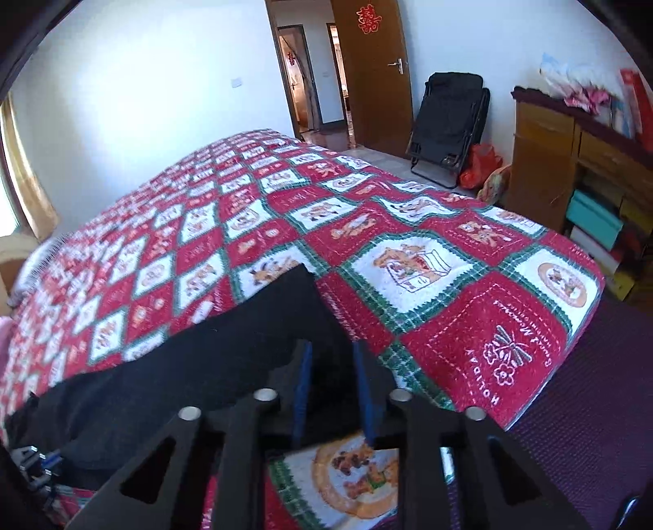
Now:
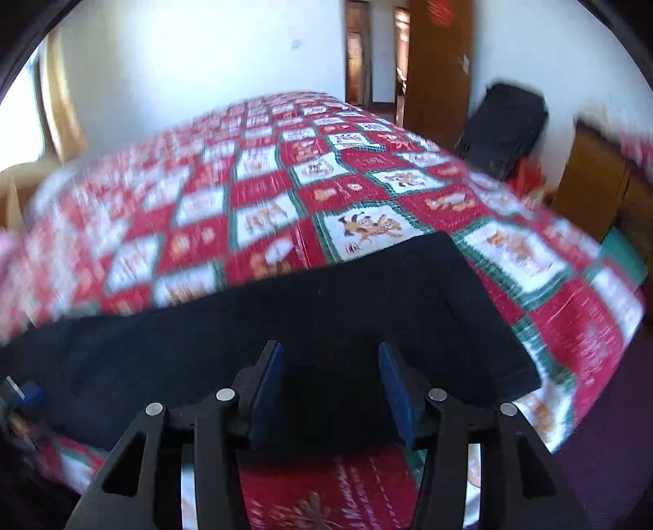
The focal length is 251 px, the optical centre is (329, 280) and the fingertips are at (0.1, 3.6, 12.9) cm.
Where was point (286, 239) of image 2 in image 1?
[208, 299]
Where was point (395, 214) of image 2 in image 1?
[299, 253]
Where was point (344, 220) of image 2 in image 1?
[254, 271]
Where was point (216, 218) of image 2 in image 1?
[164, 286]
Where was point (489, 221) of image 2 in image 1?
[380, 240]
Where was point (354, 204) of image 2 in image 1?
[265, 252]
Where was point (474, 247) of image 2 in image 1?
[359, 273]
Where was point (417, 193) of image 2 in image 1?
[326, 224]
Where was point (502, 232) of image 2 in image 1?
[390, 250]
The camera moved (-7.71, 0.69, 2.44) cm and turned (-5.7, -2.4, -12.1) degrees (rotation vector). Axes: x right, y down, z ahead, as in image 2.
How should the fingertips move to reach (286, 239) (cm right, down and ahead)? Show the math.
Match in image 1: (208, 299)
Lens distortion: too large to triangulate
Depth ~ 22.9 cm
Right of the camera = (x - centre x) * depth / focal length = (286 - 329) * 22.9 / 251 = -3.9 cm
Down from the camera = (y - centre y) * depth / focal length = (239 - 280) * 22.9 / 251 = -3.7 cm
Offset = (right, down, depth) - fingertips = (-3.9, -3.7, 22.9) - (0.1, 3.6, 12.9) = (-4.0, -7.3, 10.0) cm
Would closing now pinch that exact spot? no
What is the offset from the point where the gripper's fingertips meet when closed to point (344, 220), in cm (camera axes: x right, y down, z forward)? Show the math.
Match in image 1: (254, 271)
Lens distortion: small
With the camera's turn undone = (254, 271) rotated by (5.7, 2.4, 12.1) degrees = (271, 232)
Disparity in x = 271 - 344 = -73 px
Pixels from centre = 271 - 329 = -58 px
Depth = (focal length * move right - pixels from centre * move ahead) / disparity = (251 * (-7.71) - (-58) * 2.44) / (-73) = (-1935.21 - (-141.52)) / (-73) = -1793.69 / (-73) = 24.6 cm
Right of the camera = (x - centre x) * depth / focal length = (344 - 329) * 24.6 / 251 = 1.5 cm
Down from the camera = (y - centre y) * depth / focal length = (220 - 280) * 24.6 / 251 = -5.9 cm
Offset = (right, down, depth) - fingertips = (1.5, -5.9, 24.6) - (0.1, 3.6, 12.9) = (1.4, -9.5, 11.7) cm
Would closing now pinch that exact spot? no
